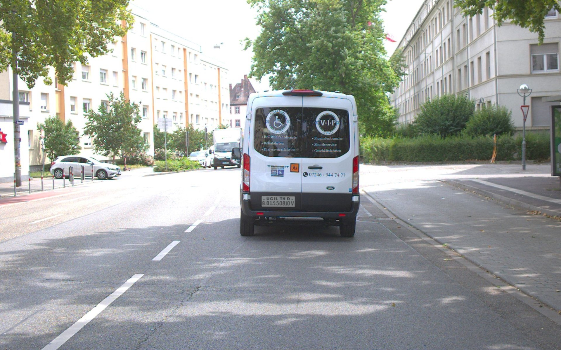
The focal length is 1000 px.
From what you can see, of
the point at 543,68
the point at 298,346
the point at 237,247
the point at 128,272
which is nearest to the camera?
the point at 298,346

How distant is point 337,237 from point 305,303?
7.11 metres

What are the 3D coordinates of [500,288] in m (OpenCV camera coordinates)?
(2.49, 1.30, 11.24)

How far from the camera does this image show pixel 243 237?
55.3 feet

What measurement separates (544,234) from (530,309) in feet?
25.1

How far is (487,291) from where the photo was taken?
35.9ft

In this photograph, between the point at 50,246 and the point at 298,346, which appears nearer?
the point at 298,346

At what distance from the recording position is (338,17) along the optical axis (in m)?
71.7

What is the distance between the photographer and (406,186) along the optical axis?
104ft

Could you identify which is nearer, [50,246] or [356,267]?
[356,267]

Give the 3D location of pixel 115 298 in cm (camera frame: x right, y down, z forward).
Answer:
(-169, 131, 1039)

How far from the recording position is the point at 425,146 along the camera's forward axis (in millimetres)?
54627

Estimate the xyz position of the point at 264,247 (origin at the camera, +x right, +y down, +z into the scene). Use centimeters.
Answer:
(-22, 116, 1534)

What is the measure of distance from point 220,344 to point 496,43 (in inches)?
2208

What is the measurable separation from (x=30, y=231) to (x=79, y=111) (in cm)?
6224

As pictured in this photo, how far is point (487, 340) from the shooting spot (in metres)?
8.22

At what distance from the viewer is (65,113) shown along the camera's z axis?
238 ft

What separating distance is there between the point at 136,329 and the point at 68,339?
0.64 m

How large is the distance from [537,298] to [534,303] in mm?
341

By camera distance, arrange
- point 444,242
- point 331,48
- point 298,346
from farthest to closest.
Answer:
point 331,48 > point 444,242 > point 298,346

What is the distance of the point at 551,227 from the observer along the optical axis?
18.3m

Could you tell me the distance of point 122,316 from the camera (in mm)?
9242

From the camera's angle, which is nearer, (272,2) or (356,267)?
(356,267)
